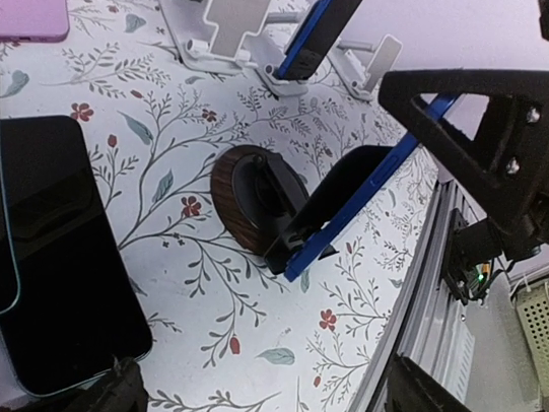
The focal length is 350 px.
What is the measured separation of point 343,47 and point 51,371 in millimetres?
549

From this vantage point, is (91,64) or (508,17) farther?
(508,17)

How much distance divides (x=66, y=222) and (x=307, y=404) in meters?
0.185

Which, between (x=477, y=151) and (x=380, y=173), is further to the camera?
(x=380, y=173)

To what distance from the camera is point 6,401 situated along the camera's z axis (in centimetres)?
10.3

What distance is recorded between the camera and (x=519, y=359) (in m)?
0.525

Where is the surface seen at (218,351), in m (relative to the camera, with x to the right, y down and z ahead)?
(-0.032, 0.083, 0.185)

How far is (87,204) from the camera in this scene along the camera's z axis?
0.164 m

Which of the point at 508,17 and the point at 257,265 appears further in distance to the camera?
the point at 508,17

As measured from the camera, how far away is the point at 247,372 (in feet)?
0.622

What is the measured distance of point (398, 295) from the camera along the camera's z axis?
32.7 centimetres

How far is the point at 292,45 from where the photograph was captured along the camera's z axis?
305mm

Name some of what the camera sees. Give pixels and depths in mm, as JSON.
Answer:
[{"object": "blue-edged phone", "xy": [362, 191], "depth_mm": 164}]

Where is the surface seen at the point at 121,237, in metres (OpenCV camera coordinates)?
(-0.085, 0.018, 0.178)

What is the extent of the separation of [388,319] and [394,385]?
23.3 cm

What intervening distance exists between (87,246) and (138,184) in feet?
0.190

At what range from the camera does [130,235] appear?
0.598ft

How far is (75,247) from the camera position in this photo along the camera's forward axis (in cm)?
15.0
